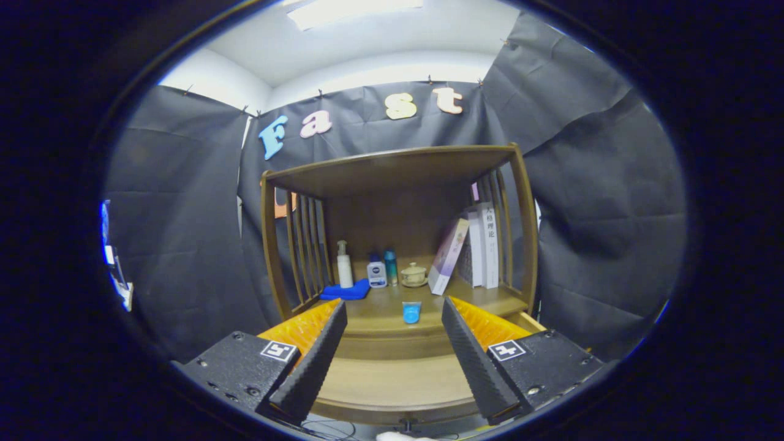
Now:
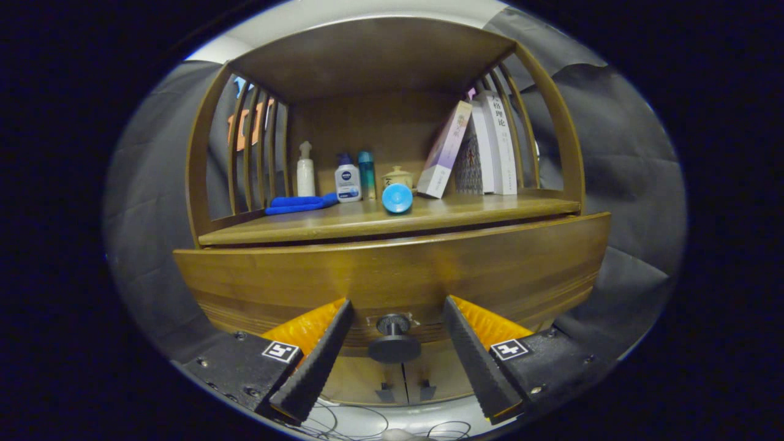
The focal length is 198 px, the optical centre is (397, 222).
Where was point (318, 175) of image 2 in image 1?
[354, 266]
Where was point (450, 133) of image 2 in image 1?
[451, 249]
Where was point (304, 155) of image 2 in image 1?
[341, 250]
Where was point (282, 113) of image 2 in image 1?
[319, 208]
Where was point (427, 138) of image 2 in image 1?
[436, 234]
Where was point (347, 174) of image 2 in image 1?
[376, 269]
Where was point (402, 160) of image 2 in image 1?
[416, 253]
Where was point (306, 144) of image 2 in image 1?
[342, 241]
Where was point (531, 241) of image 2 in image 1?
hidden
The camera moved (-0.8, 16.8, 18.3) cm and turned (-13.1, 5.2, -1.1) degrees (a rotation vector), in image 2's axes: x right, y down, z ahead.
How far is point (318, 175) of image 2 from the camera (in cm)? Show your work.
Match in image 1: (354, 266)
Lens distortion: too large to triangulate
Depth ≈ 52.4 cm
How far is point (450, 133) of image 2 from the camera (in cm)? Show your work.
Match in image 1: (451, 249)
Lens distortion: too large to triangulate
Depth ≈ 33.9 cm
